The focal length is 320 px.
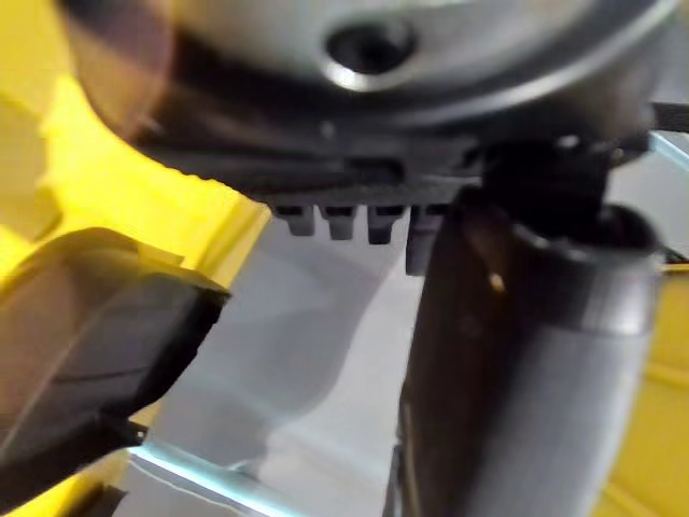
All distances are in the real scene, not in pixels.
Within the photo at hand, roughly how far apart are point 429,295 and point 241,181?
0.042m

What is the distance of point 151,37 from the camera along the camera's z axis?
4.1cm

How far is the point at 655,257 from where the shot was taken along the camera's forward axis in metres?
0.040

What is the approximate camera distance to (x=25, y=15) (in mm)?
90

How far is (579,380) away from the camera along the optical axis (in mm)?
42

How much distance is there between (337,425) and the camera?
2.160 feet

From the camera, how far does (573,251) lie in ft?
0.133

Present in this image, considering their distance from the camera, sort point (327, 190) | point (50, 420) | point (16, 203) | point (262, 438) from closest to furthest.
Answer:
1. point (327, 190)
2. point (16, 203)
3. point (50, 420)
4. point (262, 438)

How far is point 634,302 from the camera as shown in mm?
39

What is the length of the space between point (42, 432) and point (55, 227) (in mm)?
129

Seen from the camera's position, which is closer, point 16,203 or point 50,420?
point 16,203

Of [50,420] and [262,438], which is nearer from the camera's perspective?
[50,420]

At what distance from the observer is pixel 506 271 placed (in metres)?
0.046

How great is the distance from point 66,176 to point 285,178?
143 millimetres

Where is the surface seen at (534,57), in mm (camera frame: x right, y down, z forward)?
(22, -28, 41)

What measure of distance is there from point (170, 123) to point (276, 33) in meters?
0.021

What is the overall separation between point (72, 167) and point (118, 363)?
0.495 feet

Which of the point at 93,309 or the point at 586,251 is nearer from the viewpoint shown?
the point at 586,251

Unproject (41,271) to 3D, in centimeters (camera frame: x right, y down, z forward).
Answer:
(-14.9, -0.2, 14.9)

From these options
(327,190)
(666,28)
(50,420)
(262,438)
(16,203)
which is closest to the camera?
(666,28)

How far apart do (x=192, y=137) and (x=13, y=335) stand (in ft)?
0.498

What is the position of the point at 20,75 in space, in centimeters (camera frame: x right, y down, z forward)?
(-10.9, -6.5, 9.9)

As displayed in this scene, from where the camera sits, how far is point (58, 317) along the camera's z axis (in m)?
0.142
